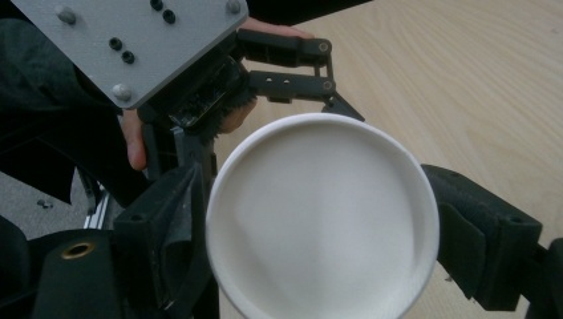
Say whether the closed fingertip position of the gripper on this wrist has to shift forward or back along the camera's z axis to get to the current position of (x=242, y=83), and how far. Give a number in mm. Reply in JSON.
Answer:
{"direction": "forward", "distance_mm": 53}

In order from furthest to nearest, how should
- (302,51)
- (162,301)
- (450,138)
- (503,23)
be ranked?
(503,23) > (450,138) > (302,51) > (162,301)

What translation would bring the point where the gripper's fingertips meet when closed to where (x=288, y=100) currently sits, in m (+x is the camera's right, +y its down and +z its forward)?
(-0.004, -0.043, 0.065)

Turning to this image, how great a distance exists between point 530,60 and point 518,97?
58 mm

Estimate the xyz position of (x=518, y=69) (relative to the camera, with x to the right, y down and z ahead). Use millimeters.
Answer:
(236, -89, 285)

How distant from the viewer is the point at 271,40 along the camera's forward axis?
16.1 centimetres

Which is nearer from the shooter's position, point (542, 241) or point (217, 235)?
point (217, 235)

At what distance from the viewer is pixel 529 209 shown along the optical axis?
0.678ft

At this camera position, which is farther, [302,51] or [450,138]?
[450,138]

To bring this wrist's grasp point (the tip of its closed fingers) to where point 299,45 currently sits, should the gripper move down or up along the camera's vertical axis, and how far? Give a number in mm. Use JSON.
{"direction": "up", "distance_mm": 70}

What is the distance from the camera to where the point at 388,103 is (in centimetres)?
29.7

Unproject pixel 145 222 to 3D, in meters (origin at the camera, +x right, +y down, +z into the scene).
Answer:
(-0.030, 0.014, 0.063)

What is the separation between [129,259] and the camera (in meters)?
0.063

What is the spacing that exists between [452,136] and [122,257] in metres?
0.274

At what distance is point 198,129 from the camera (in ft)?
0.540

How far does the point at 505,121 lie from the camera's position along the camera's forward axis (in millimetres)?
254

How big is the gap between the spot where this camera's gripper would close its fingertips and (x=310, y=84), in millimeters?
74

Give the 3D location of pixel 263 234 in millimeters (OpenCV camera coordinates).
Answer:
(-5, 20, 79)

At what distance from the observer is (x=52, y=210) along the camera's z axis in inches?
44.49

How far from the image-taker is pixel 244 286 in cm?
7.5

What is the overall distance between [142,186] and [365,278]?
487 millimetres

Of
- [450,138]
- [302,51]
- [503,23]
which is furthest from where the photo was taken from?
[503,23]

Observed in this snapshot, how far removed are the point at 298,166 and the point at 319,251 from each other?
24 millimetres

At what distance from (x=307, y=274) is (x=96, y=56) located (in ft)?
0.391

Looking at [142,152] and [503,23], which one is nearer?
[142,152]

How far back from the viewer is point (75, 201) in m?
1.137
